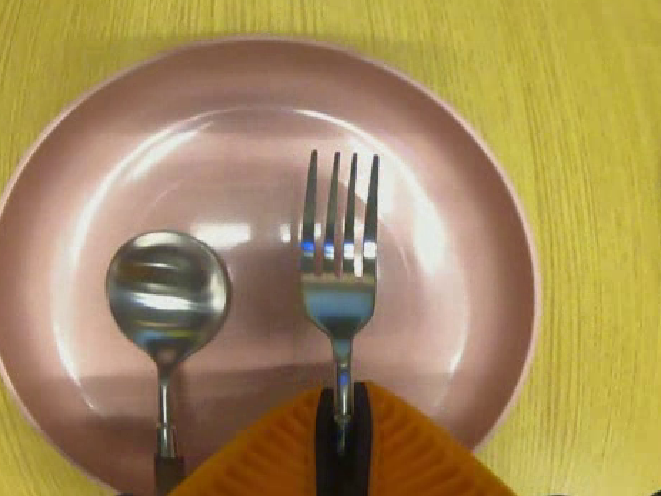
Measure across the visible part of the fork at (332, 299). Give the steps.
True span: about 2.2 cm
Edge pixels: (303, 299), (375, 300)
Span in pixels = sqrt((375 - 303)^2 + (300 - 299)^2) = 72 px
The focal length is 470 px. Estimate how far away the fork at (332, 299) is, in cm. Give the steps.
Depth = focal length * true span / span in pixels = 470 * 2.2 / 72 = 14.4 cm
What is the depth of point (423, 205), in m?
0.183
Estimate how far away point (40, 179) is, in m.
0.138
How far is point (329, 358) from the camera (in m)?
0.171
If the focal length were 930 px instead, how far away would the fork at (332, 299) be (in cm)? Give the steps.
Depth = focal length * true span / span in pixels = 930 * 2.2 / 72 = 28.4 cm
